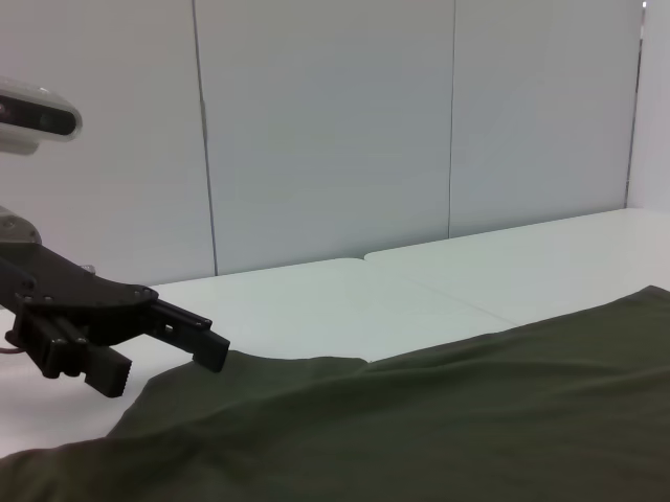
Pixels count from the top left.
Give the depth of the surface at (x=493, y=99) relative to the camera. Approx. 1.013 m.
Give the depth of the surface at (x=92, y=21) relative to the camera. Approx. 0.727 m.
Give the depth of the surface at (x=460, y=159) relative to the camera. Approx. 1.014 m.
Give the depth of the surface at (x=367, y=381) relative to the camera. Approx. 0.513 m.
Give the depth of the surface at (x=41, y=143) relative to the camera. Approx. 0.731 m.
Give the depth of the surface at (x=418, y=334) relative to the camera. Approx. 0.636 m.
